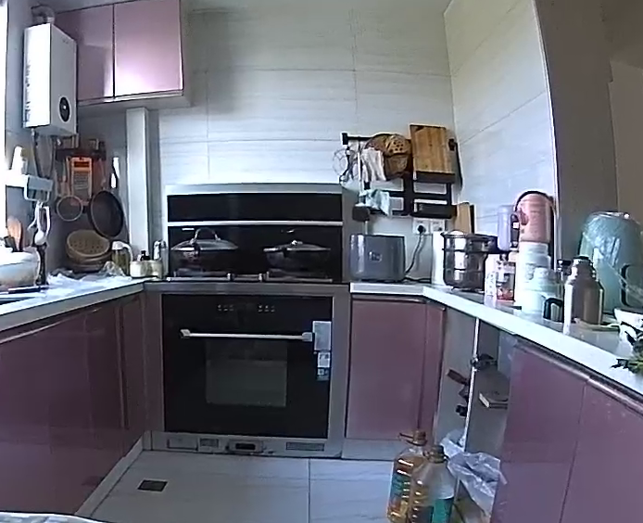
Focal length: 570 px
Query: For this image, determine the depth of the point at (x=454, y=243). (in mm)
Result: Approximately 2258 millimetres.
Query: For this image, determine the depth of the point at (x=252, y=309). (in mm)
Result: Approximately 2464 millimetres.
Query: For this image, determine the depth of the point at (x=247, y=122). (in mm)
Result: Approximately 2997 millimetres.
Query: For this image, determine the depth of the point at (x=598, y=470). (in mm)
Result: Approximately 881 millimetres.
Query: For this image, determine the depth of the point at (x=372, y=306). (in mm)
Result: Approximately 2467 millimetres.
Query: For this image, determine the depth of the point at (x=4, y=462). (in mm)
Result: Approximately 1144 millimetres.
